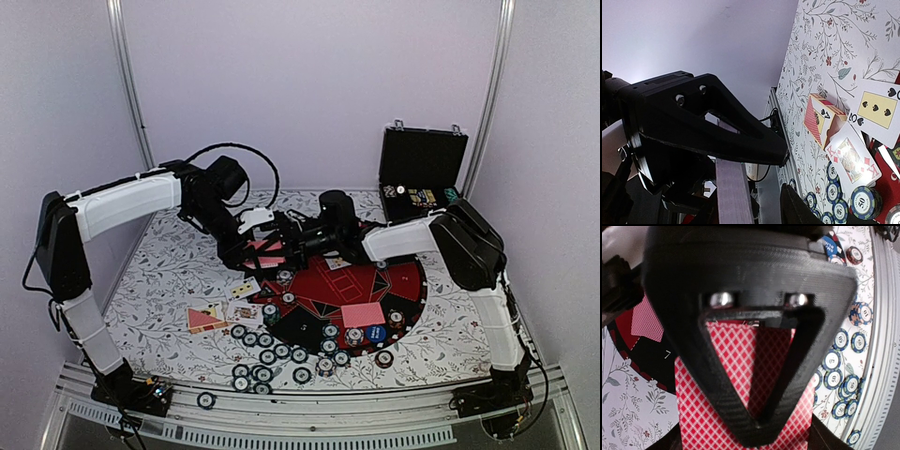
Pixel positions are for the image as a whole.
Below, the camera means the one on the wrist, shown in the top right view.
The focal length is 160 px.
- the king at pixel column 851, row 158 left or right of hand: right
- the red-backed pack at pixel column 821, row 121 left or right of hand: right
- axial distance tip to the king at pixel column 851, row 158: 7 centimetres
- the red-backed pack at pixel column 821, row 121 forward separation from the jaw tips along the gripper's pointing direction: 14 centimetres
